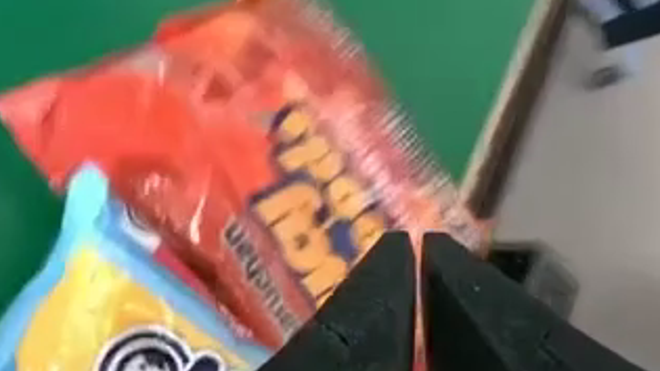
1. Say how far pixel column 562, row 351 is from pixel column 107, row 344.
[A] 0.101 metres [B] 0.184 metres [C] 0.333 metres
A
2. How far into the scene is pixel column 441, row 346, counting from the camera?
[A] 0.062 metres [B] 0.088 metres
B
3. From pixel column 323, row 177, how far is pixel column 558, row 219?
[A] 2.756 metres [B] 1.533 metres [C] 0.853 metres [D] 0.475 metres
B
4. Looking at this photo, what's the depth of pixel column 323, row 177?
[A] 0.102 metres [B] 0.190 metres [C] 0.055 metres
B
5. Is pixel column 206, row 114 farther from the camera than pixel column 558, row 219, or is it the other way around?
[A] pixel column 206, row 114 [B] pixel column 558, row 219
B
